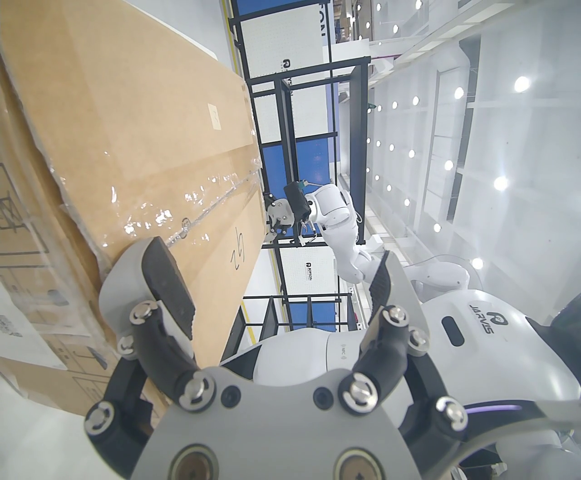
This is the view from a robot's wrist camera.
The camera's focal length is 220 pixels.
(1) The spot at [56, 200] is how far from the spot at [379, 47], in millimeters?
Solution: 5588 mm
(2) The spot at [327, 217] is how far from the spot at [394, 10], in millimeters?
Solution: 5533 mm
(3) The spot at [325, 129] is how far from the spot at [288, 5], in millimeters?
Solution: 1396 mm
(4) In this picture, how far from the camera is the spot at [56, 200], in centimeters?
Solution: 7.2 cm
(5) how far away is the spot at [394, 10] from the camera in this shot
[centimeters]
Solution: 358.2 cm
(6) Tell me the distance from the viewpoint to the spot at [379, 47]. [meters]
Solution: 3.821 m
